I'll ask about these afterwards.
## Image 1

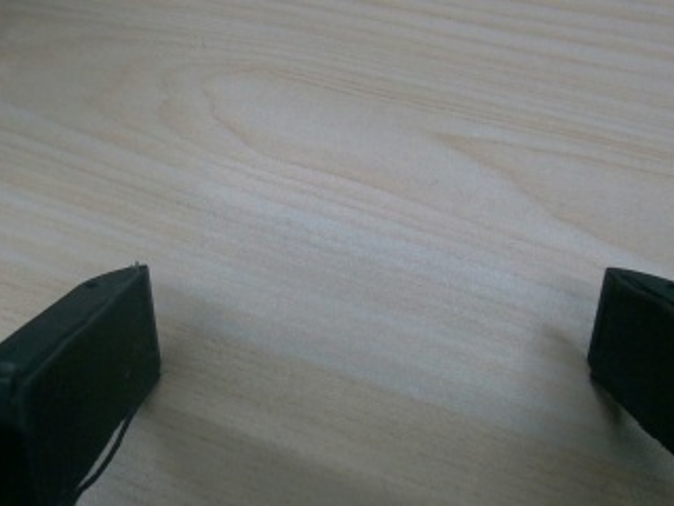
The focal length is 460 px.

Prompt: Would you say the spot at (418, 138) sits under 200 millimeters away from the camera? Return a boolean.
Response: true

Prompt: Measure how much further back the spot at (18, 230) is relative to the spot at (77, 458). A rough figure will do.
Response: 51 millimeters

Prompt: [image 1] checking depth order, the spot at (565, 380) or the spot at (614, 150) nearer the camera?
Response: the spot at (565, 380)

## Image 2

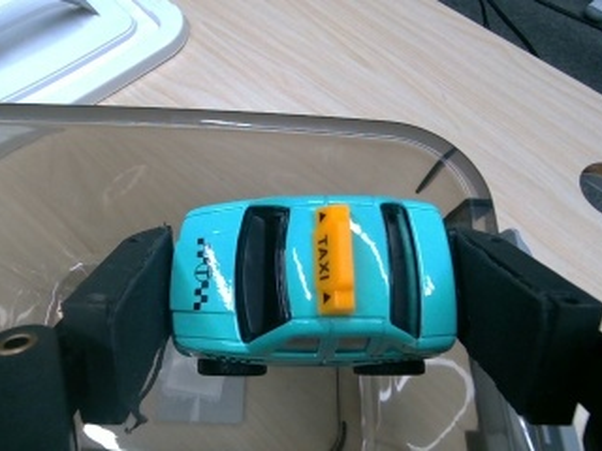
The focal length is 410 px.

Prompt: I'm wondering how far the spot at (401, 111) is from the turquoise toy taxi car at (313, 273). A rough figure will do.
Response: 289 millimeters

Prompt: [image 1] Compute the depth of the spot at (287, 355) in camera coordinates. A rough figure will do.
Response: 99 millimeters

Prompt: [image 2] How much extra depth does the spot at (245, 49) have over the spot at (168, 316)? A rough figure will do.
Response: 267 millimeters

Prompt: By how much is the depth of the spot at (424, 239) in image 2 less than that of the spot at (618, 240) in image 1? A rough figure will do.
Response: 26 millimeters

